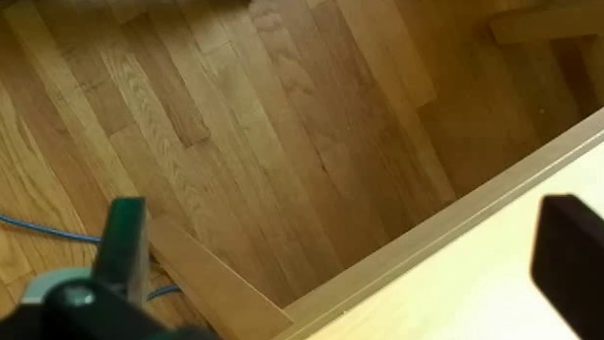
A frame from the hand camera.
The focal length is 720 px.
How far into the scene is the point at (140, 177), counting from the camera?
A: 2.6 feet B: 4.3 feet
B

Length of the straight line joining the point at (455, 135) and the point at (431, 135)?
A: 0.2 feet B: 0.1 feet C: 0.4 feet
A

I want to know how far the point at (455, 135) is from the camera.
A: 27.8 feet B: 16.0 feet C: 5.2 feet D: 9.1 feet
C

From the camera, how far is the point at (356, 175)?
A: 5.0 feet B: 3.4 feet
A

